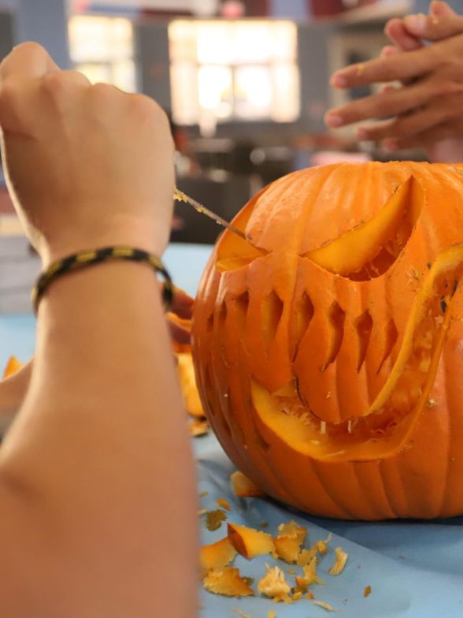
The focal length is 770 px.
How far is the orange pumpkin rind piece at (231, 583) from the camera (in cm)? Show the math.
Endpoints: (203, 582), (251, 582)
Actual size ≈ 3.8 cm
Size in pixels = 251 - 203 = 48 px
Depth = focal length × actual size / size in pixels = 770 × 3.8 / 48 = 61.0 cm
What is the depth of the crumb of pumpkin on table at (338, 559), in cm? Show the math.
Endpoints: (341, 547), (333, 575)
Actual size ≈ 2.4 cm
Size in pixels = √((341 - 333)² + (575 - 547)²) = 29 px
Depth = focal length × actual size / size in pixels = 770 × 2.4 / 29 = 63.7 cm
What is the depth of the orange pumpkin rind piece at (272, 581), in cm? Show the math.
Endpoints: (274, 566), (274, 601)
Actual size ≈ 2.7 cm
Size in pixels = 601 - 566 = 35 px
Depth = focal length × actual size / size in pixels = 770 × 2.7 / 35 = 59.4 cm
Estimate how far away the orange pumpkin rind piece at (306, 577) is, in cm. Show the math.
Endpoints: (315, 558), (304, 593)
Actual size ≈ 3.0 cm
Size in pixels = √((315 - 304)² + (593 - 558)²) = 37 px
Depth = focal length × actual size / size in pixels = 770 × 3.0 / 37 = 62.4 cm
